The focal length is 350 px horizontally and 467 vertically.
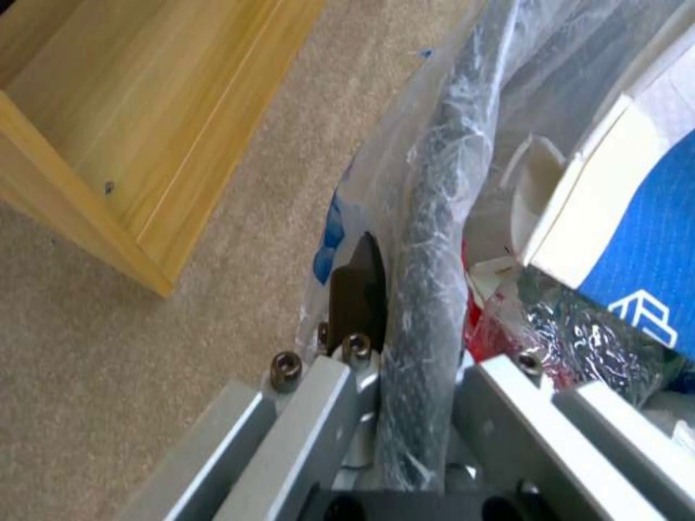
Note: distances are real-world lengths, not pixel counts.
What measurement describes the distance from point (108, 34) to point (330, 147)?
336 mm

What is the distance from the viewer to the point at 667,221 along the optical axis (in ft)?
0.42

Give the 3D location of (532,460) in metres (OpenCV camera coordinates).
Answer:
(0.037, 0.030, 0.070)

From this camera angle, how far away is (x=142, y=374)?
0.43m

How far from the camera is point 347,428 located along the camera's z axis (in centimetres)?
8.8

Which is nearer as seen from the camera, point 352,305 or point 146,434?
point 352,305

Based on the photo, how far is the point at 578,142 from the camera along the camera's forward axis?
12.5cm

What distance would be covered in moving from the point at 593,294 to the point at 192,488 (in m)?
0.14

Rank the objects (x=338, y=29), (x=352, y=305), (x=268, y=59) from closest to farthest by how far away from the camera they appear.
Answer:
(x=352, y=305)
(x=268, y=59)
(x=338, y=29)

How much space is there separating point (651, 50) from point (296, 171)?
44.0 centimetres

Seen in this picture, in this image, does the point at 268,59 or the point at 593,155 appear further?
the point at 268,59

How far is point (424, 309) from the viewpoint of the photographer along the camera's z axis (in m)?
0.09

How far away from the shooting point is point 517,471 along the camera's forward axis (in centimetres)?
7.4

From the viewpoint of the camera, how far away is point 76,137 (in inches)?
17.09

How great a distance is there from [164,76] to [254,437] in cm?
49.4

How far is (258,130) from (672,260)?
1.683 ft

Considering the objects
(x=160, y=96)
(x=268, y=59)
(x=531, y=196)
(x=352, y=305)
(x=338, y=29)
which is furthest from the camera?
(x=338, y=29)

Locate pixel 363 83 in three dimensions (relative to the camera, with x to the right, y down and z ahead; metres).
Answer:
(0.027, -0.215, 0.567)

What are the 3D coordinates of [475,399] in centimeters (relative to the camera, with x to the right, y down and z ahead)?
(3.2, 2.6, 8.6)

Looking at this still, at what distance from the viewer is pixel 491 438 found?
0.269 ft

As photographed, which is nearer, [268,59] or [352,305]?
[352,305]

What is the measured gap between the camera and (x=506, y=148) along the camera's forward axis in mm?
141

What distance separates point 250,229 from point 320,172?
11.7cm
